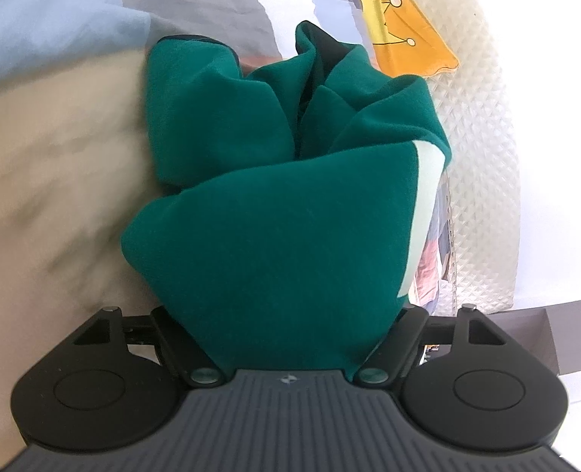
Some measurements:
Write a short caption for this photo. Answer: Crumpled green garment near a gripper
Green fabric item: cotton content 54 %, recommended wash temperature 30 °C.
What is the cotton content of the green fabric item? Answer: The green fabric item has a cotton content of 54 %.
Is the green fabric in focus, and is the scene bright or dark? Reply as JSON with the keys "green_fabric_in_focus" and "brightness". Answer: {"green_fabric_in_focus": true, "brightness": "bright"}
Give the 3D distance separating the point at x=154, y=7 and the point near x=477, y=169. Use centimeters. Round it. Answer: Just about 121cm.
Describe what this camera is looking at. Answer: A bunched-up piece of fabric with a pale stripe fills the middle of the view, just beyond the dark gripper at the bottom. It lies on beige and blue-grey cloth, with a white textured surface and a yellow-orange item behind it to the upper right.
